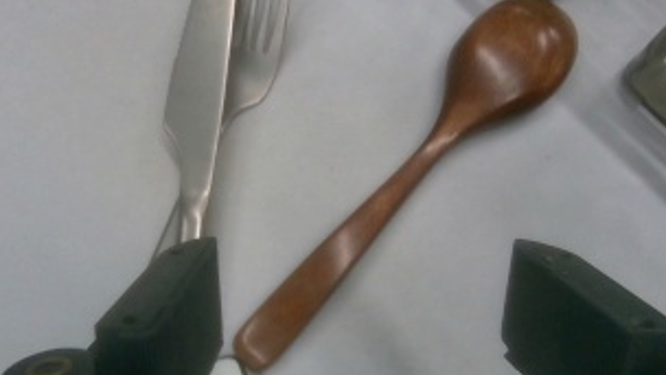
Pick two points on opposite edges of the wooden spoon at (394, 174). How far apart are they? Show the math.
Physical size ≈ 16.9 cm
Endpoints: (237, 333), (560, 9)
Size in pixels = sqrt((560 - 237)^2 + (333 - 9)^2) = 457 px
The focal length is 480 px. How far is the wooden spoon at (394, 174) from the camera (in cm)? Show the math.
Distance from the camera = focal length * physical size / size in pixels = 480 * 16.9 / 457 = 17.8 cm
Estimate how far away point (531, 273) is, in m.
0.09
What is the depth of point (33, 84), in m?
0.19
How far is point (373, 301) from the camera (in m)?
0.17
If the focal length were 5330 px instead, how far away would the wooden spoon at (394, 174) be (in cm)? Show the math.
Distance from the camera = focal length * physical size / size in pixels = 5330 * 16.9 / 457 = 197.1 cm
